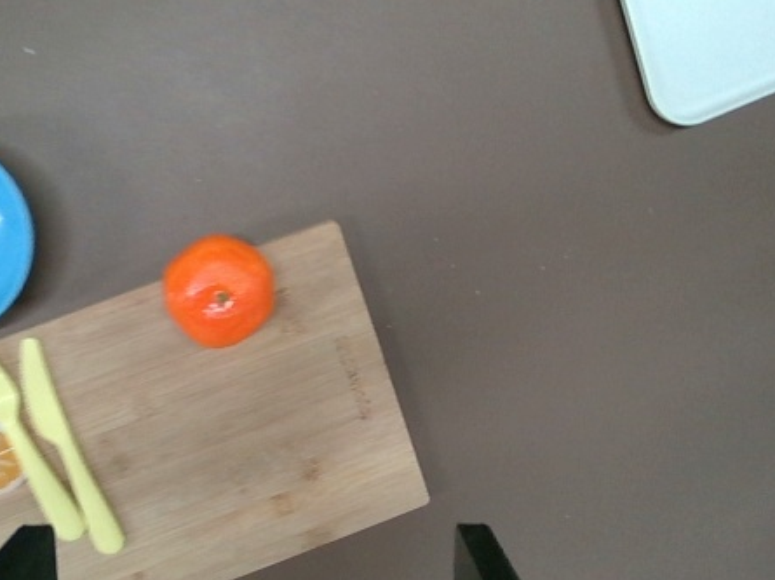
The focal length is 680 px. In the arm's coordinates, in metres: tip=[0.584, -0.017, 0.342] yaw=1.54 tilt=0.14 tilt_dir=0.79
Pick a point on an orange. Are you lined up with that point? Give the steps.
Orange: pixel (218, 284)
Going straight down, the gripper lands at: (240, 306)
Offset right in the image ≈ -0.013 m
Offset up in the image ≈ 0.014 m
Image right, in the arm's axes = (cos(yaw), sin(yaw)) = (cos(1.54), sin(1.54)) = (0.031, 1.000)
Image up, in the arm's axes = (-sin(yaw), cos(yaw)) = (-1.000, 0.031)
Move = offset right × image right + offset up × image up = -0.013 × (0.031, 1.000) + 0.014 × (-1.000, 0.031) = (-0.014, -0.013) m
Target = tip + move = (0.584, -0.017) + (-0.014, -0.013) = (0.570, -0.030) m
Distance to move = √((-0.014)² + (-0.013)²) = 0.019 m
Lined up (within 0.02 m)? 0.019 < 0.02, so yes
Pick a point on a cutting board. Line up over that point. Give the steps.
Cutting board: pixel (242, 455)
Going straight down, the gripper lands at: (240, 306)
Offset right in the image ≈ -0.002 m
Offset up in the image ≈ -0.126 m
Image right, in the arm's axes = (cos(yaw), sin(yaw)) = (cos(1.54), sin(1.54)) = (0.031, 1.000)
Image up, in the arm's axes = (-sin(yaw), cos(yaw)) = (-1.000, 0.031)
Move = offset right × image right + offset up × image up = -0.002 × (0.031, 1.000) + (-0.126) × (-1.000, 0.031) = (0.126, -0.006) m
Target = tip + move = (0.584, -0.017) + (0.126, -0.006) = (0.710, -0.023) m
Distance to move = √(0.126² + (-0.006)²) = 0.126 m
Lined up to begin with (within 0.02 m)? 0.126 ≥ 0.02, so no
